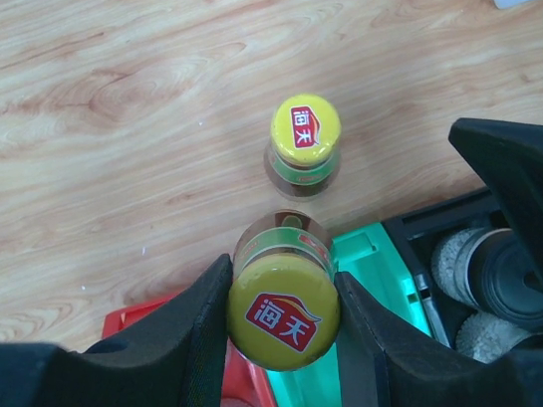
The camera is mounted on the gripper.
Depth estimate for the brown sauce bottle at (284, 240), please. (Unit: millimetres) Answer in a sentence.
Along the camera's viewing axis, the brown sauce bottle at (284, 240) is 141 mm out.

What distance is the green bin at (374, 267) from the camera at? (Unit: millimetres) Answer in a sentence.
The range from the camera to the green bin at (374, 267) is 332 mm.

At what distance from the camera does the spot at pixel (41, 115) appear? (Unit: millimetres) Answer in a sentence.
The estimated depth of the spot at pixel (41, 115) from the camera is 402 mm.

Verify: the spot at pixel (196, 363) has smaller depth from the camera than the spot at pixel (456, 117). Write 1 for yes and 0 for no.
1

